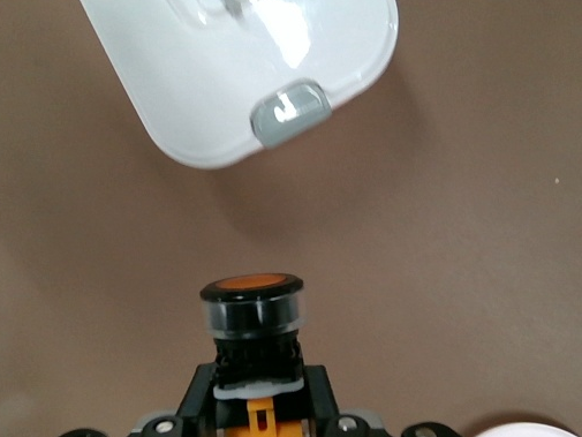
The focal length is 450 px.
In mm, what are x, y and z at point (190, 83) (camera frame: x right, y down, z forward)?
(-86, -115, 382)

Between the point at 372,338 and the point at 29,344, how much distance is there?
45.1cm

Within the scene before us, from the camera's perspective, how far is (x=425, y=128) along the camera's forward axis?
19.77 inches

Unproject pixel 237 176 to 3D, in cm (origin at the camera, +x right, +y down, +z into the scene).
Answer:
(-6.4, -5.0, 53.7)

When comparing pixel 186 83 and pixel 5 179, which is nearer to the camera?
pixel 186 83

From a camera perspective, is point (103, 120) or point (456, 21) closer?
point (456, 21)

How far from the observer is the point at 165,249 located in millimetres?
554

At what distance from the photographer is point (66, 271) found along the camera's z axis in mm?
576

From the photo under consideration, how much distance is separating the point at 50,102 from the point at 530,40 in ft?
1.89

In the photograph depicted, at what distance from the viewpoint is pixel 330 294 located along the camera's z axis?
52.5cm

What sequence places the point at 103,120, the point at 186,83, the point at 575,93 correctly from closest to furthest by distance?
the point at 186,83, the point at 575,93, the point at 103,120

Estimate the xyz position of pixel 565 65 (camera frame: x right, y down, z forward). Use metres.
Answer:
(0.295, -0.165, 0.477)

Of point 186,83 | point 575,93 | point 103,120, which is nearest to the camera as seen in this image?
point 186,83

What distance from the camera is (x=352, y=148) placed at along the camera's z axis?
516 millimetres

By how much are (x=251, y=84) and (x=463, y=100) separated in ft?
0.84

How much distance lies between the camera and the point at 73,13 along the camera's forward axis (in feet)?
1.83

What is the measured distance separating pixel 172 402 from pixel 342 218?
1.040 ft

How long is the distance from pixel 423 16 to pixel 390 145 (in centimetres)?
14.8

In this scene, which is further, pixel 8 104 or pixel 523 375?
pixel 8 104

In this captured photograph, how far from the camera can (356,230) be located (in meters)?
0.52

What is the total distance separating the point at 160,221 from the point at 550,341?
473 millimetres

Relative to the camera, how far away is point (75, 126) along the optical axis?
56.7 centimetres

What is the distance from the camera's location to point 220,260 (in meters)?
0.54
